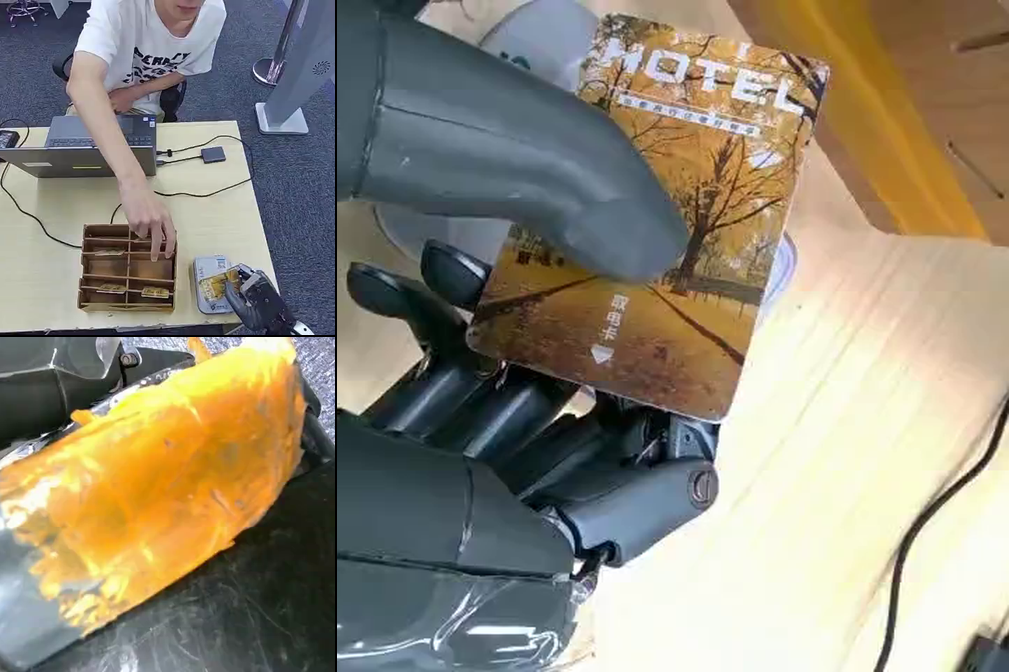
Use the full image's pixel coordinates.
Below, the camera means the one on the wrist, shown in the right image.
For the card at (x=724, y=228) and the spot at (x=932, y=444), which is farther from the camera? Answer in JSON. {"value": "spot at (x=932, y=444)"}
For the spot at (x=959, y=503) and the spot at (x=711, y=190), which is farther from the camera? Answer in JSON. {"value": "spot at (x=959, y=503)"}
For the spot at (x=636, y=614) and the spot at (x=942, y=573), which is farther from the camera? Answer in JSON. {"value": "spot at (x=942, y=573)"}
